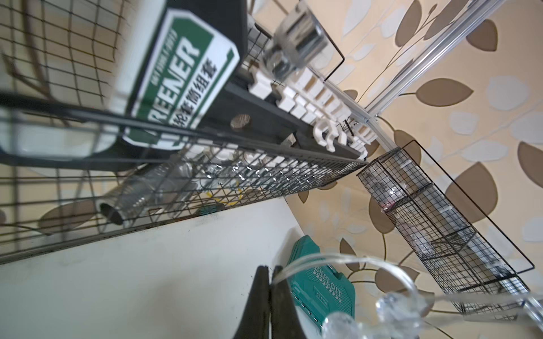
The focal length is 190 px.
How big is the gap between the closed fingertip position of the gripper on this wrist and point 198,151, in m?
0.09

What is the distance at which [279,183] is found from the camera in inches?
8.75

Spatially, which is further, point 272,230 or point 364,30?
point 272,230

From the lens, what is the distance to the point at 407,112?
1.856ft

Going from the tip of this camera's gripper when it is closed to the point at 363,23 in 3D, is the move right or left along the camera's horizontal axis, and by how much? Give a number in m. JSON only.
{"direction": "right", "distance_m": 0.158}

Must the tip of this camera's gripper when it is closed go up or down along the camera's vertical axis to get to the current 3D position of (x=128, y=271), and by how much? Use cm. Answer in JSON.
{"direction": "down", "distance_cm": 12.8}

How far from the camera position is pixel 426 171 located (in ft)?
1.76

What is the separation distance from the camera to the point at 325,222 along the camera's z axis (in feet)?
2.46

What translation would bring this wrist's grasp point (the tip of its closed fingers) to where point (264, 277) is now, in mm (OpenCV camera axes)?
(-3, -5, -11)

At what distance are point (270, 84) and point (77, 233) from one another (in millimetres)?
449

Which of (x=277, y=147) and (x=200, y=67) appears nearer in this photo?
(x=200, y=67)

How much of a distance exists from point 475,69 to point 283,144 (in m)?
0.62

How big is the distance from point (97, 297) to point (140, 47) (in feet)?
1.35

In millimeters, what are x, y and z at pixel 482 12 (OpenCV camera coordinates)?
(510, -353, 455)

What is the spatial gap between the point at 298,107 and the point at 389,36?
39.8cm

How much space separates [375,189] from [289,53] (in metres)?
0.48

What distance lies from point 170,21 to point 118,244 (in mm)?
437

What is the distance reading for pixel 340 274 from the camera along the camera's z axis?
0.64 meters

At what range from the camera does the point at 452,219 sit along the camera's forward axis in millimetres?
485

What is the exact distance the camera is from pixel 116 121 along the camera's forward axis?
8.4 centimetres

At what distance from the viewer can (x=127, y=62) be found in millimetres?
73

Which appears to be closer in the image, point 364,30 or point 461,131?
point 364,30

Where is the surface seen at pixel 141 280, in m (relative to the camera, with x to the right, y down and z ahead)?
(-0.242, 0.196, 0.355)

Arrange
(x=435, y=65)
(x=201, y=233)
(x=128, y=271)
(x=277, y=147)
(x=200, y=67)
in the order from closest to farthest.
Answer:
(x=200, y=67), (x=277, y=147), (x=128, y=271), (x=201, y=233), (x=435, y=65)

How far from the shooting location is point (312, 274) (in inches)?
21.95

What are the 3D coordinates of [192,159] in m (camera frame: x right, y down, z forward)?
(-0.056, -0.006, 0.135)

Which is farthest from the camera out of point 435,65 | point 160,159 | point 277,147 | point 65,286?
point 435,65
